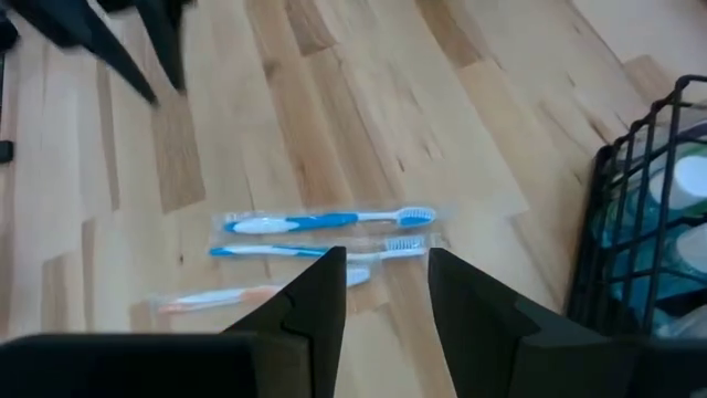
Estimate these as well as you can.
1. Kindly provide the distance between the surface at (253, 269) and the surface at (503, 239). Answer in cm. Return JSON.
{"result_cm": 20.8}
2. State how much farther from the camera the surface at (148, 121) is than the surface at (253, 269). Answer in cm. Return JSON.
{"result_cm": 7.7}
3. How much distance separates the camera from the surface at (72, 72) in cm? Return JSON.
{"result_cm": 43.3}
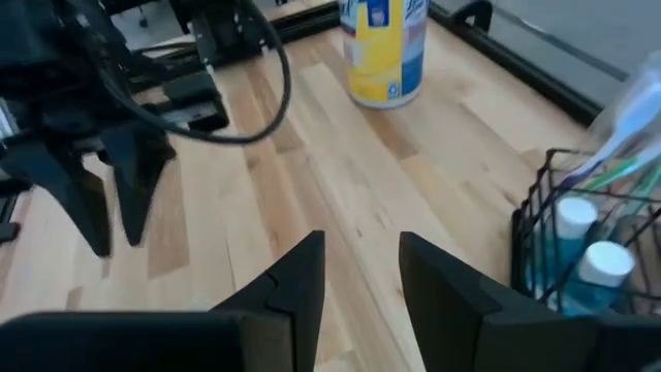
4. Kindly provide the distance between the surface at (80, 251) and the surface at (439, 310). Answer in cm. Return JSON.
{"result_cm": 45.7}
5. How much distance separates the camera from the surface at (439, 310) in cm? Return JSON.
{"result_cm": 7.4}
